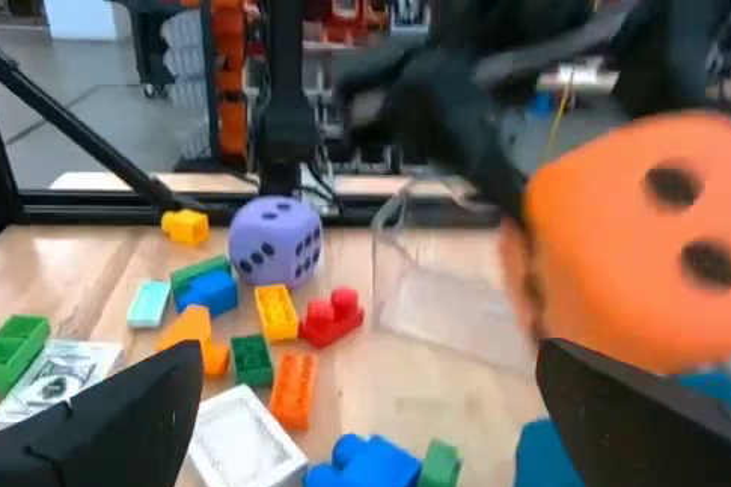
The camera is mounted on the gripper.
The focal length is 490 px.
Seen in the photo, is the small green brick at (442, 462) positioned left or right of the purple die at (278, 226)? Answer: right
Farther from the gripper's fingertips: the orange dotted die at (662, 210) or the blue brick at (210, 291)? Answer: the blue brick
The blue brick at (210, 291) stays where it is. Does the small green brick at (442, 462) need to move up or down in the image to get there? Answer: up
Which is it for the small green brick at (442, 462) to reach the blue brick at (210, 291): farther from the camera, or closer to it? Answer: farther
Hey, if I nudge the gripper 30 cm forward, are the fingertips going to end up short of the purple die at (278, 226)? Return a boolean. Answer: true
